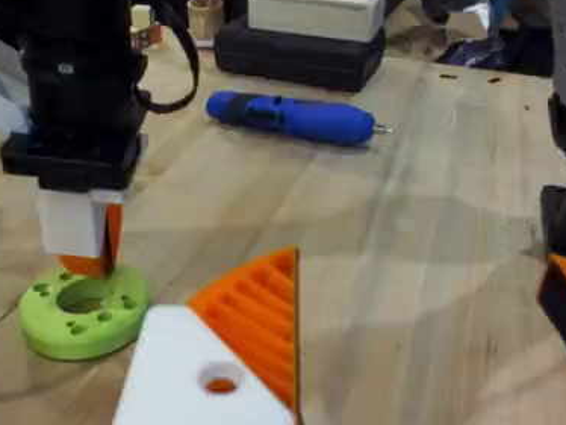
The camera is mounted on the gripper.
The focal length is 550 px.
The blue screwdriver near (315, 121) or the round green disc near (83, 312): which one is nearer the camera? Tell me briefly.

I'd say the round green disc.

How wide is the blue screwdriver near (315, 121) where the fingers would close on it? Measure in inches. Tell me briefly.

1.7 inches

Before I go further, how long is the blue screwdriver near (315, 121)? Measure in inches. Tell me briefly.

9.0 inches or so.

